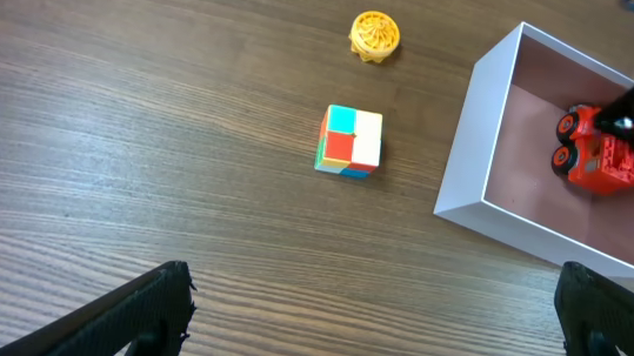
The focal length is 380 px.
The span of the yellow round toy located at <375, 34> from edge to edge is 5.0 centimeters.
From the viewpoint of this photo, the multicoloured puzzle cube located at <349, 141> is 33.1 centimeters away.
